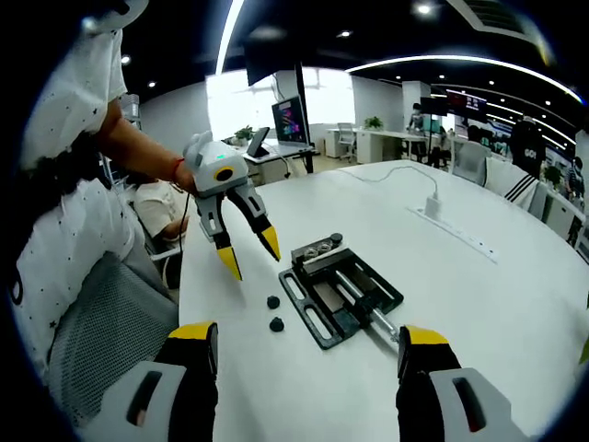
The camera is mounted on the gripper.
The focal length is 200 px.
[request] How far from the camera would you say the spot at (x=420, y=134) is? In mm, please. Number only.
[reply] 2986
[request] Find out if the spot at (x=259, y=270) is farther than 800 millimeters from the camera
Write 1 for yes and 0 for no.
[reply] 0
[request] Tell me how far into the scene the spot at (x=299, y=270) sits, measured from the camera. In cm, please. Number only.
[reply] 29.3
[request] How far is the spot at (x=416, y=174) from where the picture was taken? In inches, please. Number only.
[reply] 30.0
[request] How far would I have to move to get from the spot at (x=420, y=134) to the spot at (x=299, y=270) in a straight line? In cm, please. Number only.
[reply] 406.6
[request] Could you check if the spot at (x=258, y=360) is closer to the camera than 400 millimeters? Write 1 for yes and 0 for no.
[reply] 1
